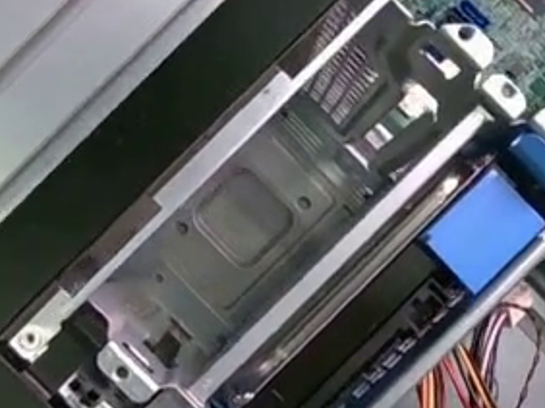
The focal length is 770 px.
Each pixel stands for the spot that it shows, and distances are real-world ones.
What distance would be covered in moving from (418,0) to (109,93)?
0.14 metres

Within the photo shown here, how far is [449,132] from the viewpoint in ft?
0.69

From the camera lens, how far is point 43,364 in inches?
7.11

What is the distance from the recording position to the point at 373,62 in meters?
0.25

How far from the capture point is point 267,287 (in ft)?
1.15

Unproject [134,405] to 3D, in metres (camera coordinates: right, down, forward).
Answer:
(-0.036, 0.052, 0.191)

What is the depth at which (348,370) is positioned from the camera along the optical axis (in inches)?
7.86

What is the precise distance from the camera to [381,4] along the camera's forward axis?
19.5cm

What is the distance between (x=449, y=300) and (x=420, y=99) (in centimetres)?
6.9

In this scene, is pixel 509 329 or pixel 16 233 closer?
pixel 16 233

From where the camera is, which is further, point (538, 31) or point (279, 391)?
point (538, 31)

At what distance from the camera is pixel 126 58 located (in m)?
0.36

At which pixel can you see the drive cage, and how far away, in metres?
[259,215], 0.352 metres

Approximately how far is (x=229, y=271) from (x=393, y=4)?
0.17 m

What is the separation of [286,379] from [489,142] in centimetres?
8.3

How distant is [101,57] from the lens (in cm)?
35.9

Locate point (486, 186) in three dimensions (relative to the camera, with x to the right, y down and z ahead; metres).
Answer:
(0.054, -0.004, 0.202)

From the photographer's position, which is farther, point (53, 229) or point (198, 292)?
point (198, 292)
